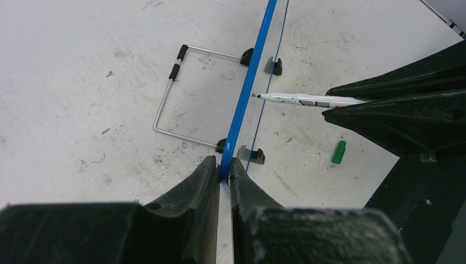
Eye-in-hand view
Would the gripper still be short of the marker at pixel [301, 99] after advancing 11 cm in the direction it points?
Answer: nope
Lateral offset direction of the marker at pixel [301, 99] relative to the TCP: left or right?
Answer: Hmm, right.
